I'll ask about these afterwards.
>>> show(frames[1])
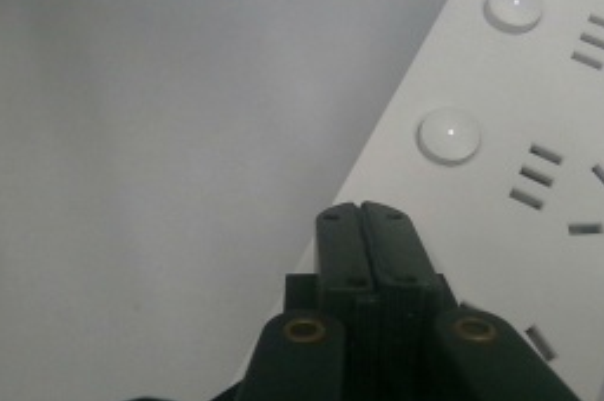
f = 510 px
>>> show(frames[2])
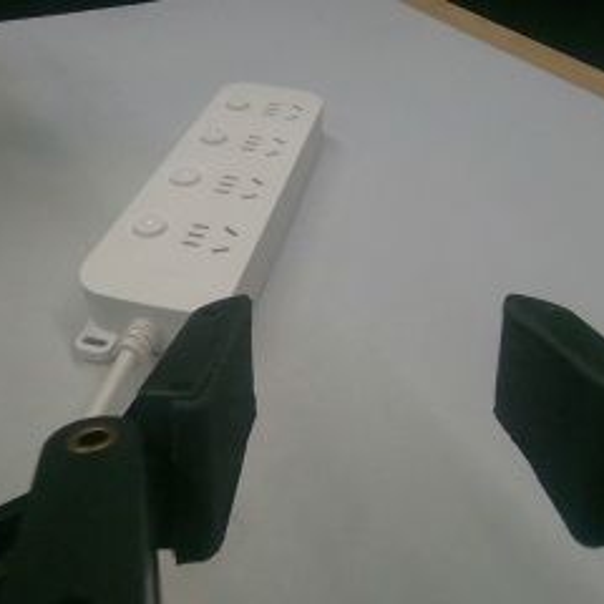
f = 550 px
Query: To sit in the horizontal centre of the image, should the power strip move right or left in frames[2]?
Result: right
